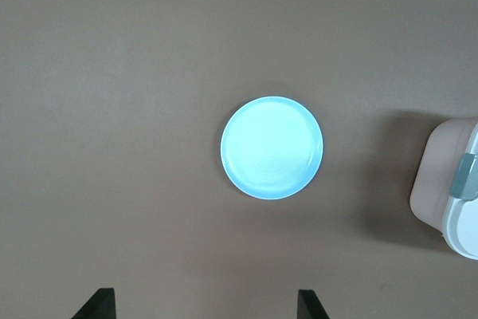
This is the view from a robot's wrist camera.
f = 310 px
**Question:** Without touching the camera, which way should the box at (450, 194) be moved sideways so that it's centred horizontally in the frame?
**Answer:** Left.

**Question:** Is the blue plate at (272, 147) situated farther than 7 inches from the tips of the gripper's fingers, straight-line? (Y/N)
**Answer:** Y.

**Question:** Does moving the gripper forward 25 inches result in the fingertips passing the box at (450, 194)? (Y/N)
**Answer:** Y.

